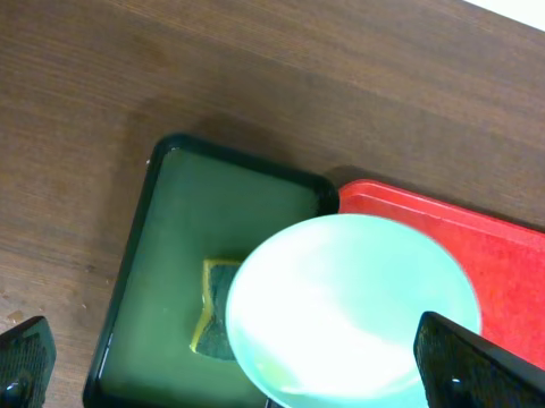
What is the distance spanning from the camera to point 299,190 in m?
0.401

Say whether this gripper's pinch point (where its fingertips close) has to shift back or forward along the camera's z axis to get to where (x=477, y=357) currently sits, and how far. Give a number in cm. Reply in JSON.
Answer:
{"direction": "back", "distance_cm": 1.9}

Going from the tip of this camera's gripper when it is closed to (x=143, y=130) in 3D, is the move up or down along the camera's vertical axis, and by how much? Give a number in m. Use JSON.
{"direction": "up", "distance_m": 0.110}

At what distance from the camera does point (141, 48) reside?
0.374m

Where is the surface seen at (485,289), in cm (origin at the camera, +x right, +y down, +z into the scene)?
(25.1, 10.2, 46.0)

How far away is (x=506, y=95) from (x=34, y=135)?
55.1 cm

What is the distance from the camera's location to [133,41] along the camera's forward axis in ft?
1.220

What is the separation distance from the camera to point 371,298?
26.6cm

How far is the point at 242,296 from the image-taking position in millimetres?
258

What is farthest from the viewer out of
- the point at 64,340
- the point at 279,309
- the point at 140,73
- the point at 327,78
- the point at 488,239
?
the point at 488,239

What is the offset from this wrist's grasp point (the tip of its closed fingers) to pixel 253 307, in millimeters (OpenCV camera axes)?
(-4, 40, 168)

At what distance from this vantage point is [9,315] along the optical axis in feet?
1.075

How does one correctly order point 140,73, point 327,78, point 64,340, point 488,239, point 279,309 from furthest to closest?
point 488,239 → point 327,78 → point 140,73 → point 64,340 → point 279,309

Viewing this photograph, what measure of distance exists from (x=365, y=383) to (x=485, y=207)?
300 millimetres

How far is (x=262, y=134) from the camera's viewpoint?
0.402m

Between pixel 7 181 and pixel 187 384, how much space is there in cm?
26.8

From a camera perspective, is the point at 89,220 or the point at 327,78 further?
the point at 327,78

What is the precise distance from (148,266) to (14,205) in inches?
5.62

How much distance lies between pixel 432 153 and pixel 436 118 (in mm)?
44

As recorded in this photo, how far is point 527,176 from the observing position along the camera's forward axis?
489mm

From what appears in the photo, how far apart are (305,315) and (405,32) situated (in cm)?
36.8

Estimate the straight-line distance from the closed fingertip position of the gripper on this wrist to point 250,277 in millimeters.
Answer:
163

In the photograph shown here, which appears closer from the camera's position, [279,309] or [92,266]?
[279,309]

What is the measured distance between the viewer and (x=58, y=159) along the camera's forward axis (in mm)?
346

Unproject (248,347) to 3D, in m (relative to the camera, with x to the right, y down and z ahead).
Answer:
(-0.018, 0.104, 0.265)

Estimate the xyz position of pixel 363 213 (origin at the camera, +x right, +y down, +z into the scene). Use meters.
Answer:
(0.101, 0.011, 0.426)

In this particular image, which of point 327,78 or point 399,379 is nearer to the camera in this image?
point 399,379
